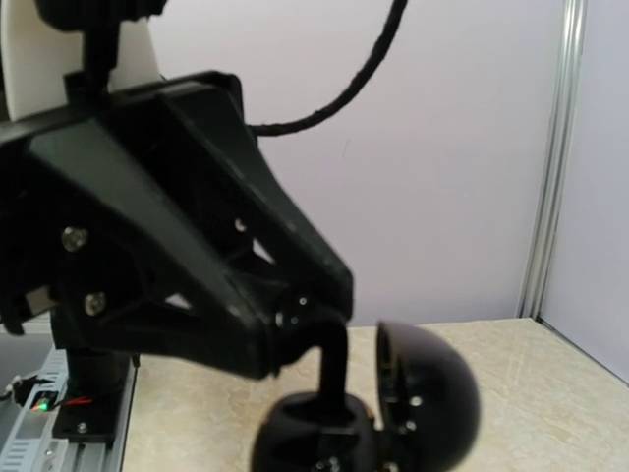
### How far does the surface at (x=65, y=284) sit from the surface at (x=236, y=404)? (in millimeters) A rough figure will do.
My estimate is 504 millimeters.

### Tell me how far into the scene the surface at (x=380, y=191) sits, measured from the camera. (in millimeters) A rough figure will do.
831 millimeters or so.

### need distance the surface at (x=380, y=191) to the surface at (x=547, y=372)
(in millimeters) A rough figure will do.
approx 394 millimeters

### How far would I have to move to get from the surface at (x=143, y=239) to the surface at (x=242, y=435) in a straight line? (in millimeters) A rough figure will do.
Just about 491 millimeters.

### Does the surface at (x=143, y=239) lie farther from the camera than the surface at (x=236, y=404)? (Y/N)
N.

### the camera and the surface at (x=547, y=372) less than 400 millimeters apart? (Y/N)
N.

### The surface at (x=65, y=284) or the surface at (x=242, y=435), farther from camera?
The surface at (x=242, y=435) is further away.

